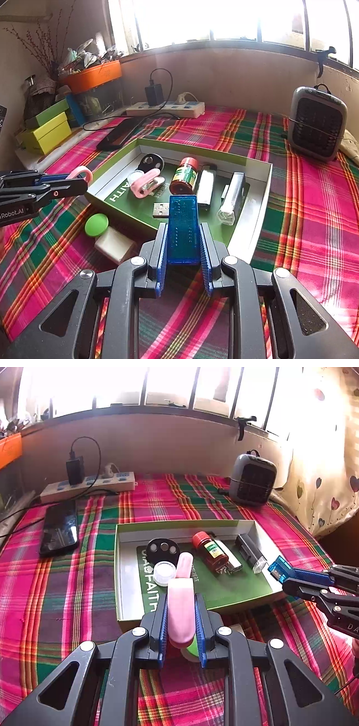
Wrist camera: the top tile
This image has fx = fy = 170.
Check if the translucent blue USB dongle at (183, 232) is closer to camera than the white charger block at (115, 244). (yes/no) Yes.
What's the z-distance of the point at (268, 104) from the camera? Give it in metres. 0.412 m.
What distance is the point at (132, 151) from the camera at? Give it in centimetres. 30.8 cm.
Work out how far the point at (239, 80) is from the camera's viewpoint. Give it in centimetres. 41.4 cm.
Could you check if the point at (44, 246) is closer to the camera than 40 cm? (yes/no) Yes.
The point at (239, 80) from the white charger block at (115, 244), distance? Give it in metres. 0.500 m.
